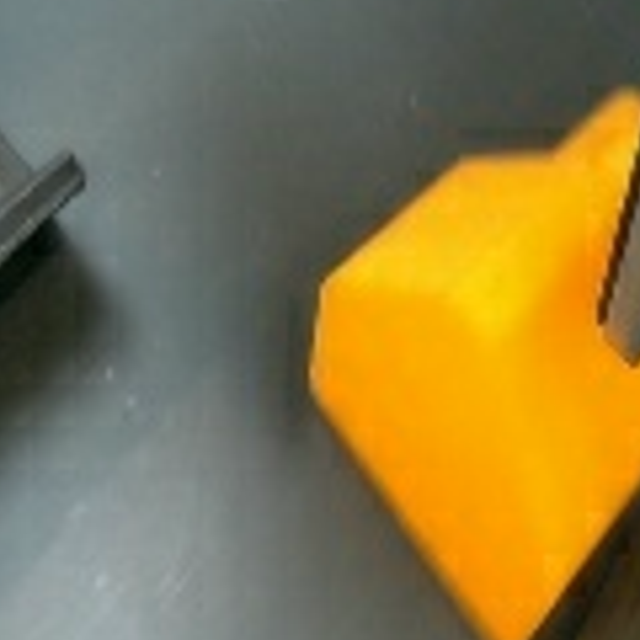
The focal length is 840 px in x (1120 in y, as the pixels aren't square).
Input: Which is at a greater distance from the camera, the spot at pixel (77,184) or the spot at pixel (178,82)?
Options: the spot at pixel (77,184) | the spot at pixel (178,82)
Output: the spot at pixel (178,82)
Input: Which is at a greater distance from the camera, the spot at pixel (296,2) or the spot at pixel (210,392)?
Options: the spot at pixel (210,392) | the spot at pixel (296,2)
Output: the spot at pixel (296,2)
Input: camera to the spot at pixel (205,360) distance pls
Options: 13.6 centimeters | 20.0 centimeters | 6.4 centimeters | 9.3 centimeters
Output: 20.0 centimeters
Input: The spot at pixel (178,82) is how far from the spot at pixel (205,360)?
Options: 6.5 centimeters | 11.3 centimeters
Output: 6.5 centimeters
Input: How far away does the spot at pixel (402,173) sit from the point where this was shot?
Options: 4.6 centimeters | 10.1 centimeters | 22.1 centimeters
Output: 22.1 centimeters
